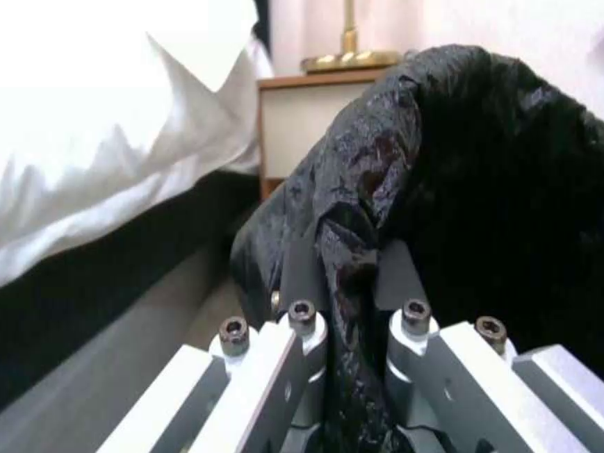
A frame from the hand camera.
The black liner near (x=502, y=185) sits 7.0 in from the camera.
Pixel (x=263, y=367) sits 3.0 in from the camera.
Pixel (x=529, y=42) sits 33.0 in from the camera.
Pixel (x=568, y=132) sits 6.7 in from the camera.
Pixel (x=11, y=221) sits 12.5 in from the camera.
